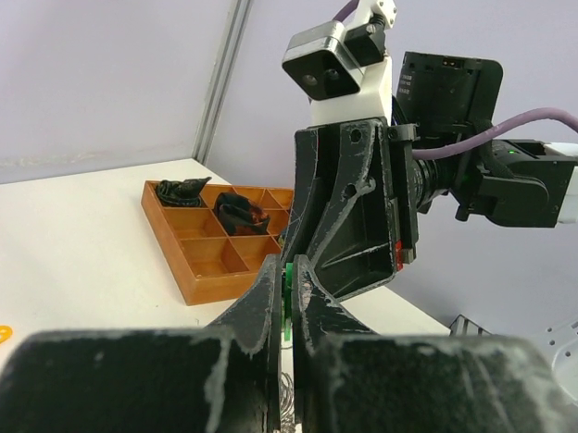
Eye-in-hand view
Which object, the spot at 169,249 or the spot at 259,116, has more distance to the camera?
(A) the spot at 259,116
(B) the spot at 169,249

(A)

I need to know which is nearer the camera, the spot at 361,221 or the spot at 122,76.
(A) the spot at 122,76
(B) the spot at 361,221

(B)

Of the two, the spot at 444,122 and the spot at 99,105, which is closest to the camera?
(A) the spot at 99,105
(B) the spot at 444,122

(B)

How far apart are the spot at 99,105 and the spot at 444,122 in real space, point to point?
(A) 40.3 centimetres
(B) 63.0 centimetres
(C) 25.7 centimetres

(B)

depth of the spot at 347,172
(A) 11.2 centimetres
(B) 6.0 centimetres
(C) 38.9 centimetres
(D) 20.9 centimetres

(D)

